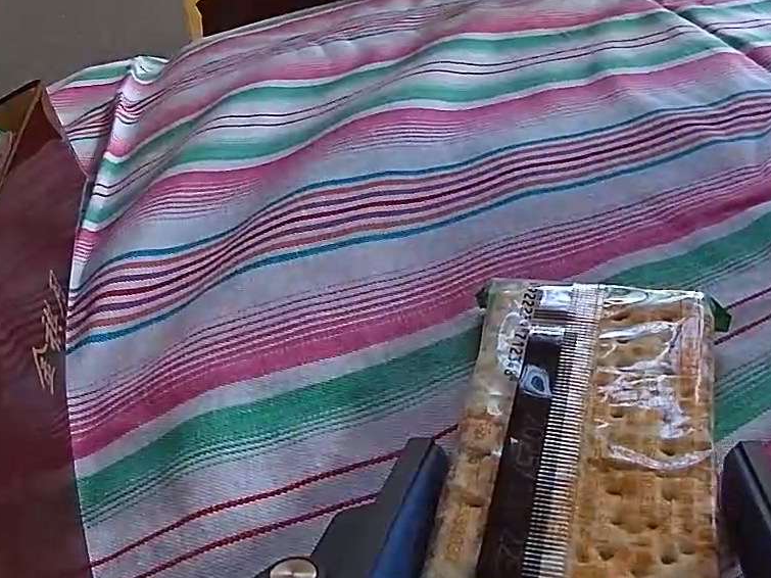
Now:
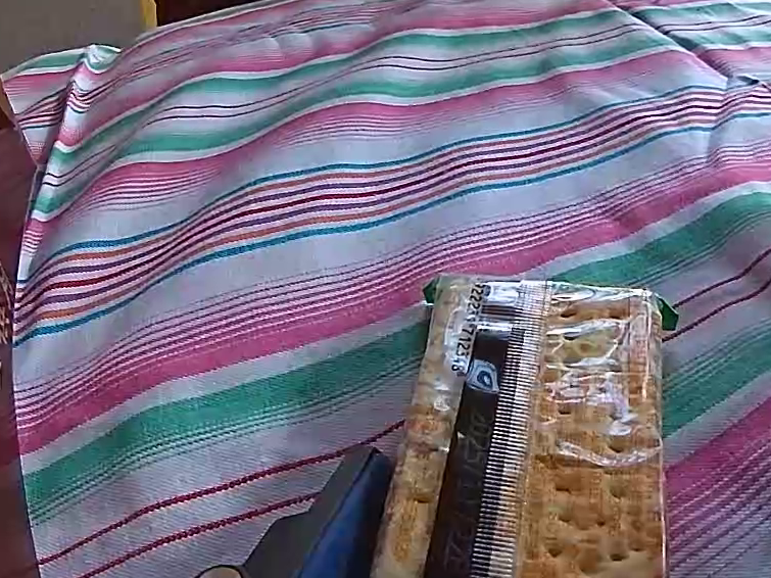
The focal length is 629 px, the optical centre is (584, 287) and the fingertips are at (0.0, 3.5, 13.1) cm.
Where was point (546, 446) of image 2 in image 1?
[598, 449]
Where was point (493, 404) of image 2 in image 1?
[546, 409]
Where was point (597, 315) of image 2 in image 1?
[650, 318]
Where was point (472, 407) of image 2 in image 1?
[525, 411]
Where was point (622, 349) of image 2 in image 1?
[674, 352]
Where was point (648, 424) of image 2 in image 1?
[700, 427]
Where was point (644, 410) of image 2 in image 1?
[697, 413]
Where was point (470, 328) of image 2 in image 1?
[522, 332]
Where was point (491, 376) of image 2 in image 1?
[544, 380]
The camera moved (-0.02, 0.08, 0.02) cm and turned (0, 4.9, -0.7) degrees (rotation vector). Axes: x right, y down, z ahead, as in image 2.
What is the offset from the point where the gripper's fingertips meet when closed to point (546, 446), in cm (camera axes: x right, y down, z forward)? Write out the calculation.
Same point in image 1: (598, 449)
Lens distortion: small
Corrected for the turn = (598, 449) rotated by (0, -4.9, 0.7) degrees = (542, 449)
Shift in x = 542 - 546 = -4 px, too small to triangulate
Depth by eye ~ 10.8 cm
Right of the camera = (x - centre x) * depth / focal length = (546 - 584) * 10.8 / 629 = -0.7 cm
Down from the camera = (y - centre y) * depth / focal length = (446 - 287) * 10.8 / 629 = 2.7 cm
From the fingertips = (right, down, depth) - fingertips = (-0.7, 2.7, 10.8) - (0.0, 3.5, 13.1) = (-0.7, -0.8, -2.3) cm
Is that point where the fingertips would close? maybe
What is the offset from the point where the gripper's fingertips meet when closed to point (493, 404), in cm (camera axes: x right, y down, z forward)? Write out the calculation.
Same point in image 1: (546, 409)
Lens distortion: small
Corrected for the turn = (546, 409) rotated by (0, -4.9, 0.7) degrees = (490, 409)
Shift in y = 409 - 404 = 5 px, too small to triangulate
Depth by eye ~ 11.5 cm
Right of the camera = (x - centre x) * depth / focal length = (493 - 584) * 11.5 / 629 = -1.7 cm
Down from the camera = (y - centre y) * depth / focal length = (404 - 287) * 11.5 / 629 = 2.1 cm
From the fingertips = (right, down, depth) - fingertips = (-1.7, 2.1, 11.5) - (0.0, 3.5, 13.1) = (-1.7, -1.4, -1.6) cm
Is that point where the fingertips would close? maybe
